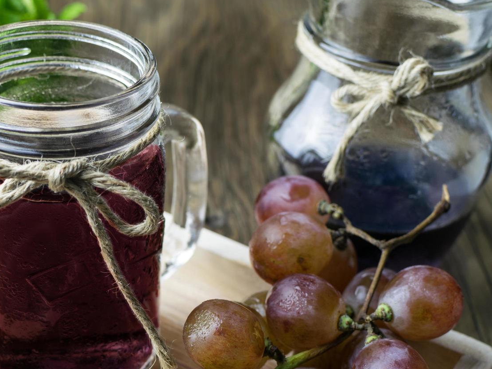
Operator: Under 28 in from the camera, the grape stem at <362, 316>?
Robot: Yep
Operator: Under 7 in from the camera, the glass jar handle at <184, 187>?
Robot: Nope
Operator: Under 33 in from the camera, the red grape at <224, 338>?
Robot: Yep
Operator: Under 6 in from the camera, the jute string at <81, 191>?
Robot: Nope
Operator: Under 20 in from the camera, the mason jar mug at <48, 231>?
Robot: Yep
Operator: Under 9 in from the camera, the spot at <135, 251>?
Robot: Nope
